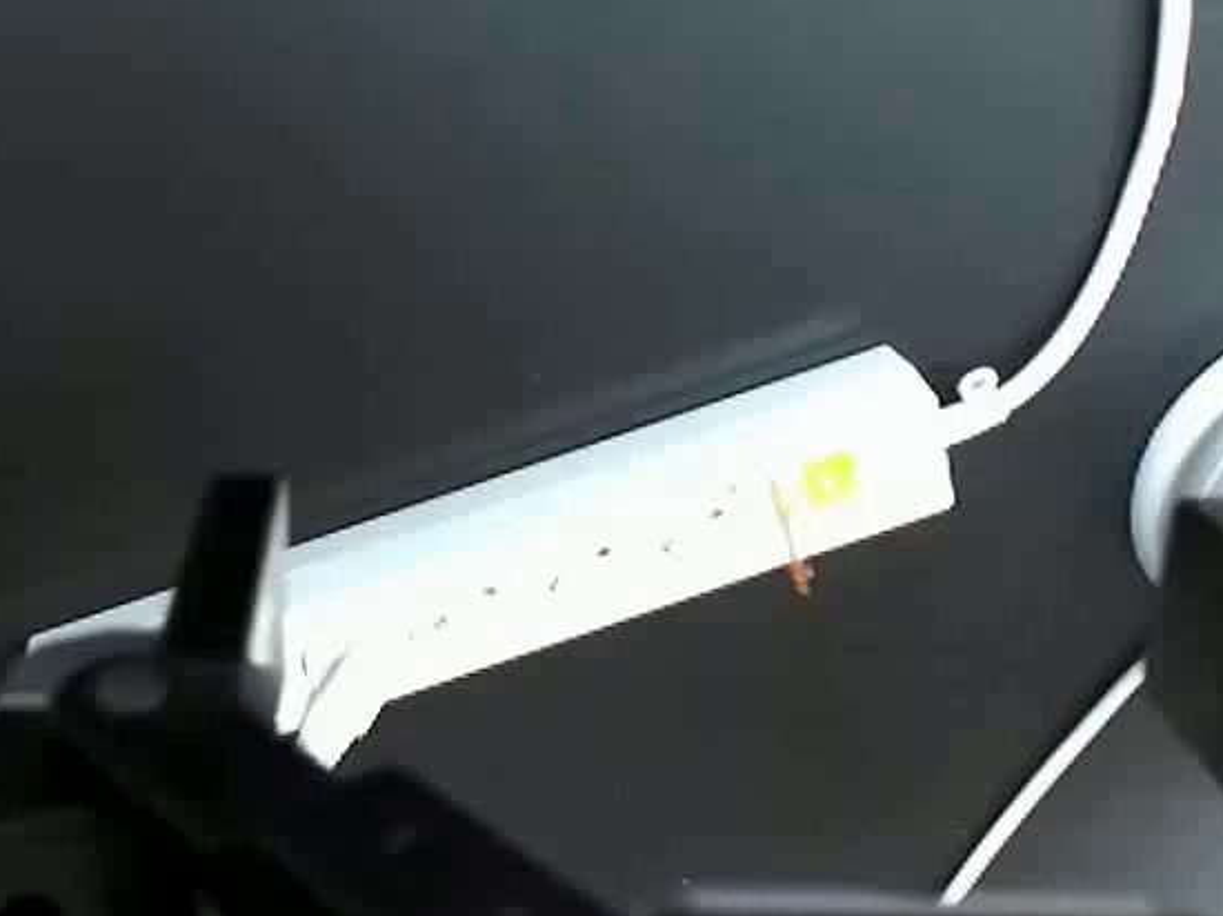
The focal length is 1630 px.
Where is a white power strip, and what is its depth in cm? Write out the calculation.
Location: (797, 470)
Opposite edges: (567, 453), (629, 617)
Size in pixels = √((629 − 567)² + (617 − 453)²) = 175 px
Physical size ≈ 6.2 cm
Distance from the camera = focal length × physical size ÷ size in pixels = 1630 × 6.2 ÷ 175 = 57.7 cm
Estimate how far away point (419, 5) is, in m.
0.497
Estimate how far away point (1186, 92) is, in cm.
55.0
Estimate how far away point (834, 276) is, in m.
0.561
